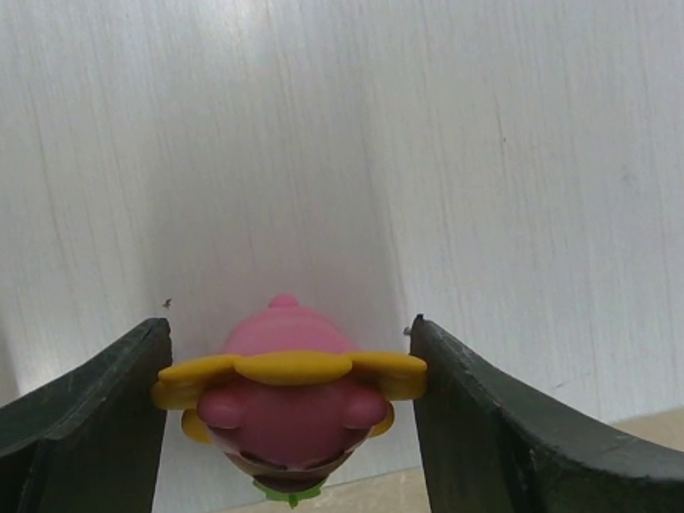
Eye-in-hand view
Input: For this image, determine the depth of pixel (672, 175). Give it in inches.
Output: 7.2 inches.
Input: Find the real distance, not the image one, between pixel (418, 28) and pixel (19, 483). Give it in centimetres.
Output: 14.4 centimetres.
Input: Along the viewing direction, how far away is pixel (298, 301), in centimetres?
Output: 16.5 centimetres.
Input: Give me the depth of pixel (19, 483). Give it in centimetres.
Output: 6.4 centimetres.
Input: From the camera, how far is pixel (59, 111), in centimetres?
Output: 15.0 centimetres.
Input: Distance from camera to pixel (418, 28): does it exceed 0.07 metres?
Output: Yes.
